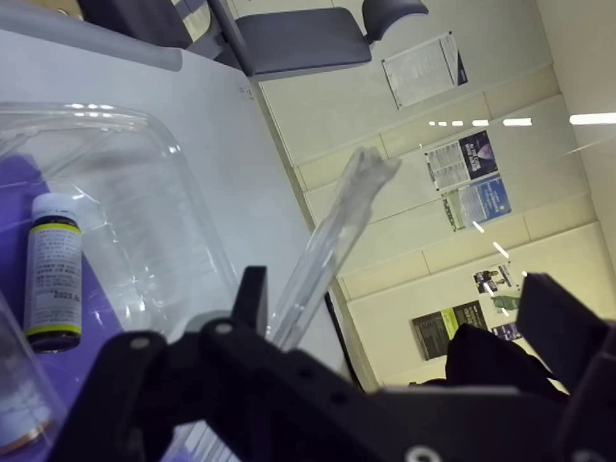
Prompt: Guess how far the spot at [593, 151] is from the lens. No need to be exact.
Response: The estimated depth of the spot at [593, 151] from the camera is 4.3 m.

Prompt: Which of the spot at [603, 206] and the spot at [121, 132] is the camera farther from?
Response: Of the spot at [603, 206] and the spot at [121, 132], the camera is farther from the spot at [603, 206].

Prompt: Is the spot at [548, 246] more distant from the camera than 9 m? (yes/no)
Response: no

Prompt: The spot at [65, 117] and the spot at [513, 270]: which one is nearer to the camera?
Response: When the spot at [65, 117] and the spot at [513, 270] are compared by distance to the camera, the closer is the spot at [65, 117].

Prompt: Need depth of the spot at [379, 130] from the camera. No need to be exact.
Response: From the lens, the spot at [379, 130] is about 4.7 m away.

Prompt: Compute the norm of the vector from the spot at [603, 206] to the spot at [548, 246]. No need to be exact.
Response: Taking depth into account, the spot at [603, 206] and the spot at [548, 246] are 0.6 m apart.

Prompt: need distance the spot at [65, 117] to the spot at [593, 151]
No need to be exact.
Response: The segment joining the spot at [65, 117] and the spot at [593, 151] has a length of 4.9 m.

